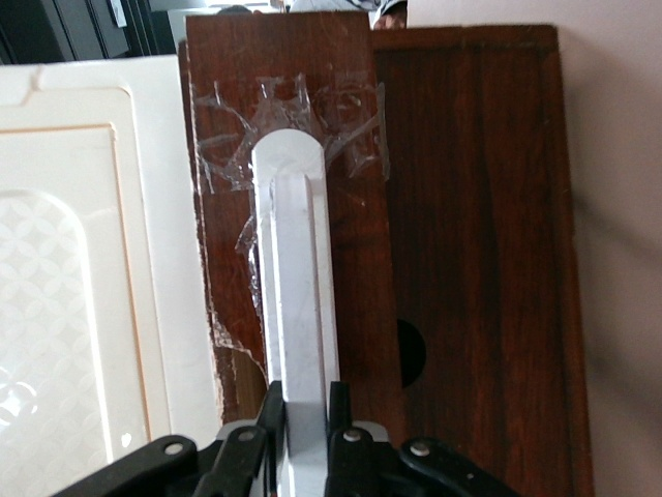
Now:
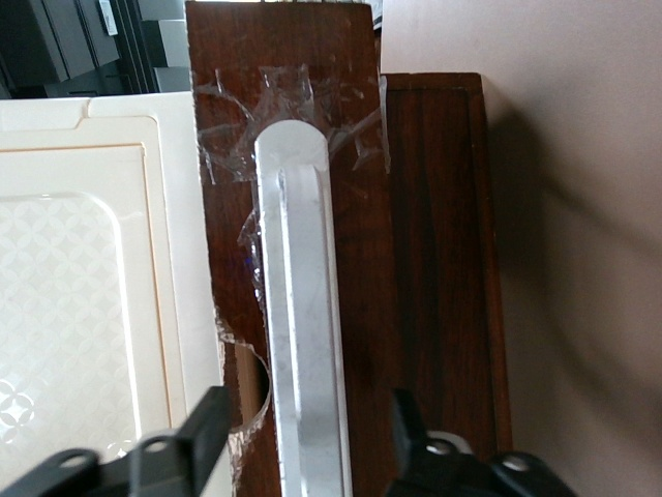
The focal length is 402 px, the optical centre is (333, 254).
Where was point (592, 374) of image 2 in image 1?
out of view
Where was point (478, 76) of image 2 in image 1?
[553, 28]
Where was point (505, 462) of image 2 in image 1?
on the gripper
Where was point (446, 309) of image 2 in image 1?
[510, 336]
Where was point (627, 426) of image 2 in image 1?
out of view
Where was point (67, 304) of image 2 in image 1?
[20, 335]
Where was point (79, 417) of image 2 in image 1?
[37, 480]
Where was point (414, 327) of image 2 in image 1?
[468, 361]
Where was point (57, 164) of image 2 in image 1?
[0, 152]
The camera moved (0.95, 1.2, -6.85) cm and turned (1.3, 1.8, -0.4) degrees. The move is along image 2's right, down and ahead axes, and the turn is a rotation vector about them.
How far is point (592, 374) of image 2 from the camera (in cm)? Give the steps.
Match in image 1: out of view, so can't triangulate
Depth: about 21.4 cm
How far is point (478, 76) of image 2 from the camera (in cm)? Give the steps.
Match in image 1: (553, 28)
Lens distortion: small
Without the rotation = (553, 28) rotated by (-1.3, -1.8, 0.4) degrees = (536, 45)
Shift in x = 536 - 478 = 58 px
Pixels from centre = 536 - 333 = 203 px
Depth = (focal length * move right - pixels from centre * move ahead) / shift = (402 * 0.95 - 203 * (-6.85)) / 58 = (381.9 - (-1390.55)) / 58 = 1772.45 / 58 = 30.6 cm
